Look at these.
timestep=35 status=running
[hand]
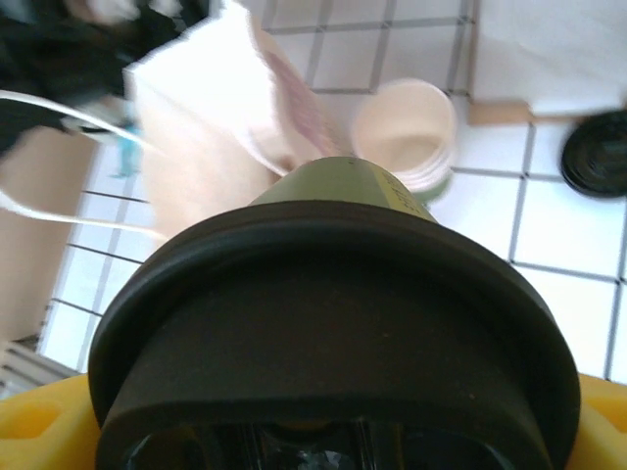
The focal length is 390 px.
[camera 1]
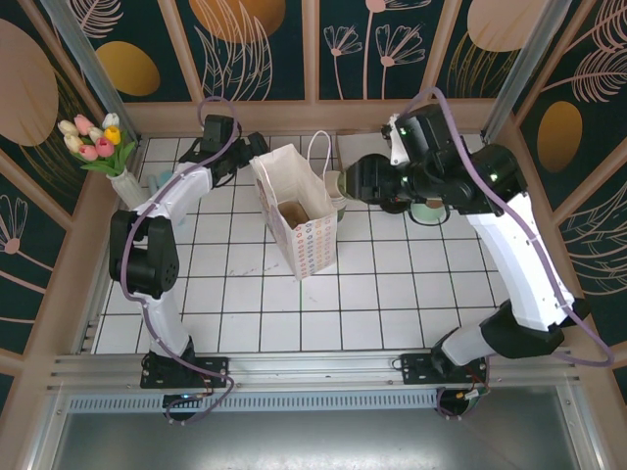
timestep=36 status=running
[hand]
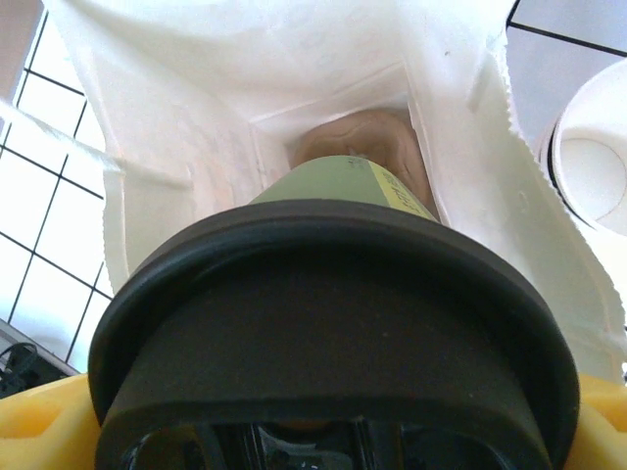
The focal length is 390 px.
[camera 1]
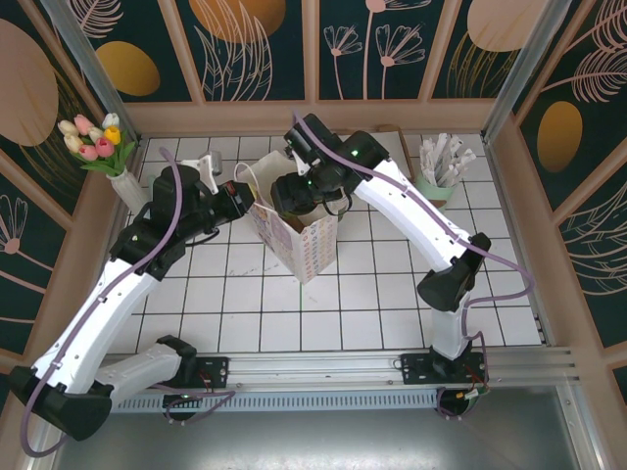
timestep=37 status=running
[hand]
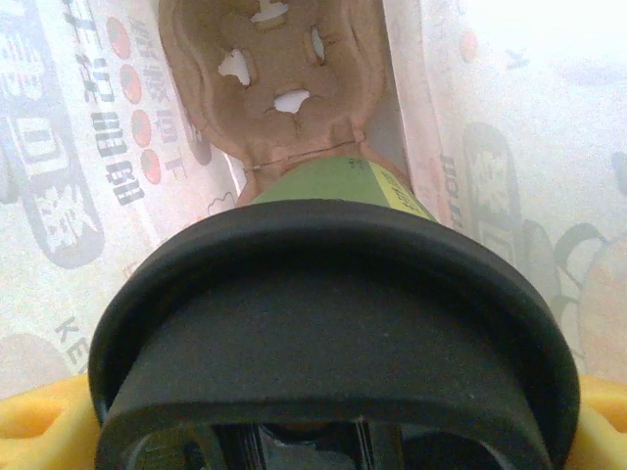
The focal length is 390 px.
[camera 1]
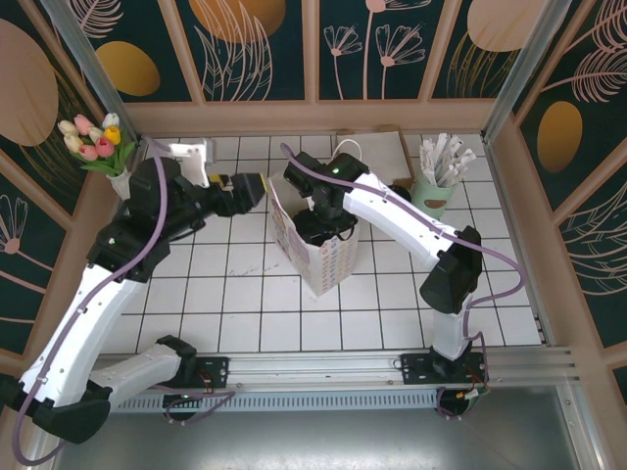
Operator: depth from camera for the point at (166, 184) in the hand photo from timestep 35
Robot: ~12.3 in
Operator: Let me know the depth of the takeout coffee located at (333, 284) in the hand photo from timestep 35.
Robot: ~2.1 in
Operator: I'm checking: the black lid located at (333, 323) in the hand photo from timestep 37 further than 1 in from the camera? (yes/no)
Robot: Yes
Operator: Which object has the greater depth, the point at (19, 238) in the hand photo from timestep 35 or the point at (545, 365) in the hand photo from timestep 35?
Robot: The point at (19, 238) in the hand photo from timestep 35
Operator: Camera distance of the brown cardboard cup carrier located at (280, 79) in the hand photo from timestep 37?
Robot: ~7.0 in
